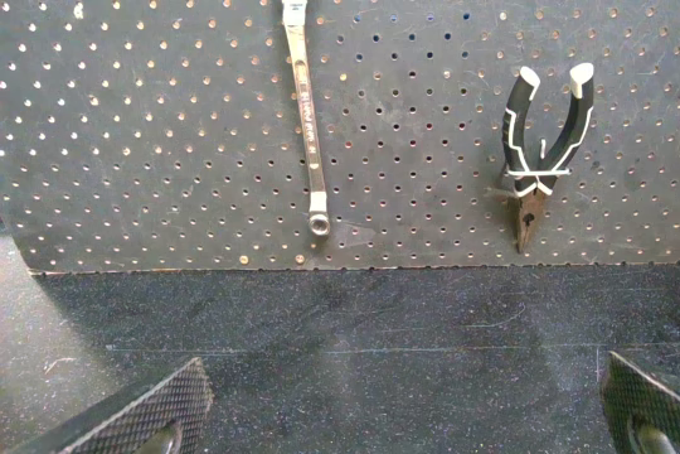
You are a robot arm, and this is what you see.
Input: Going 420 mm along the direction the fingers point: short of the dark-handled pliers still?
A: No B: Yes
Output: A
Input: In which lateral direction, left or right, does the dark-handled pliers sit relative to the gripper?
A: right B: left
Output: A
